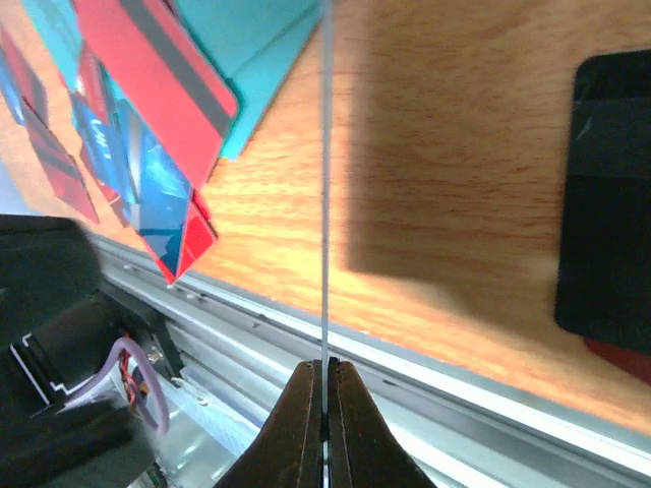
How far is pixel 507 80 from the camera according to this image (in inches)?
2.81

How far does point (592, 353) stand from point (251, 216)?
0.364 ft

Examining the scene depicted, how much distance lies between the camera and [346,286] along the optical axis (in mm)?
130

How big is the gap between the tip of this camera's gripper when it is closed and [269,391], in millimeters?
131

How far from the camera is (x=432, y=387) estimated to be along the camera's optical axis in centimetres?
15.0

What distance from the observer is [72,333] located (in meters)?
0.32

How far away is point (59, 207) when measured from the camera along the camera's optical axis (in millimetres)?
371

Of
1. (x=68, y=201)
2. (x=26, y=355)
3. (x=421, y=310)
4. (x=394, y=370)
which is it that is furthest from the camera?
(x=68, y=201)

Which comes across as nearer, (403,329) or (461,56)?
(461,56)

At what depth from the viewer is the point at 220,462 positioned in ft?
1.16

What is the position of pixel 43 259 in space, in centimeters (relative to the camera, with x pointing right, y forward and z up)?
(-5.0, 7.1, -0.3)

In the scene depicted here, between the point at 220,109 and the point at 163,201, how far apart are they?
0.264 feet

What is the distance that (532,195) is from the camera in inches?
3.04

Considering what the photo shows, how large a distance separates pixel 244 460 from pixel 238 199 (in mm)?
108

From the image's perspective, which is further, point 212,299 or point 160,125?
point 212,299

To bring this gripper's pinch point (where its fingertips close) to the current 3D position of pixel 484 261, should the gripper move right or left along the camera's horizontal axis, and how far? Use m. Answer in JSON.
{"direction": "right", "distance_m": 0.036}

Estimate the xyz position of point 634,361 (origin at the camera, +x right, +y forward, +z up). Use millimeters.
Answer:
(61, 78, -24)

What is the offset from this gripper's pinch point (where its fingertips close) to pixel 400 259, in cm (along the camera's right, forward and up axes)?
(2.0, 1.3, 2.9)

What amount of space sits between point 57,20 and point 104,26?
4.9 cm

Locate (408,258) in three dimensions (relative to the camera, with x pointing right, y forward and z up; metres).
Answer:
(0.023, 0.106, -0.005)

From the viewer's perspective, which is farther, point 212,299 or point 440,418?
point 212,299

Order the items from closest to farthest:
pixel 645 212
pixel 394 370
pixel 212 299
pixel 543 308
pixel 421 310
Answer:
pixel 645 212, pixel 543 308, pixel 421 310, pixel 394 370, pixel 212 299

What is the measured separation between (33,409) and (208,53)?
0.30 metres

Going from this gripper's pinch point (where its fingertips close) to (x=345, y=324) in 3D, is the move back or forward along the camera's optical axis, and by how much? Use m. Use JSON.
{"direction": "forward", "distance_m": 0.044}

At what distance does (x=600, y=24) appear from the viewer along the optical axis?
0.195 feet

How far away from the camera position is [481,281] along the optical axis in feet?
0.31

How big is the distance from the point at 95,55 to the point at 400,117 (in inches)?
5.95
